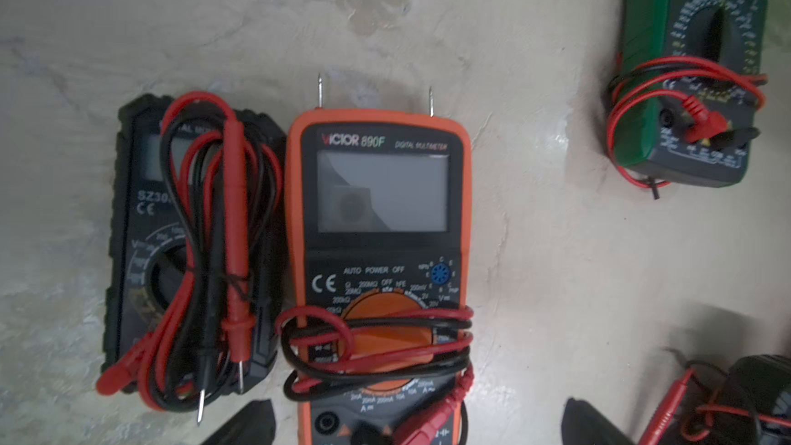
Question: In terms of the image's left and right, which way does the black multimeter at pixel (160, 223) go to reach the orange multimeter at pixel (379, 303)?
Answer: right

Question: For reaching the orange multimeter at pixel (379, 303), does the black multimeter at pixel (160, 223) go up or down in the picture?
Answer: down

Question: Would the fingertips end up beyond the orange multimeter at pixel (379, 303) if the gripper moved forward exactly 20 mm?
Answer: no

